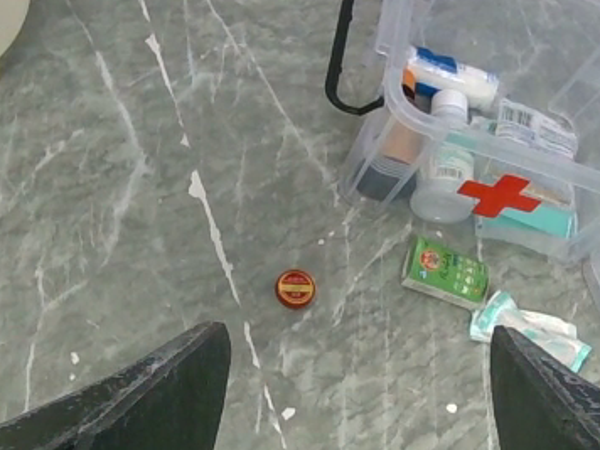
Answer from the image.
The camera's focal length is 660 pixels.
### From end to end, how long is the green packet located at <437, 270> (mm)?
My estimate is 62 mm.

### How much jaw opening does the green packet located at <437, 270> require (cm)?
My estimate is 3.4 cm.

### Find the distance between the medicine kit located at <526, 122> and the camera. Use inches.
I'd say 20.2 in.

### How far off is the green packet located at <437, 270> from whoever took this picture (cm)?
About 46.4 cm from the camera.

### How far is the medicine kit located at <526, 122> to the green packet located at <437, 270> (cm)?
My estimate is 14.5 cm.

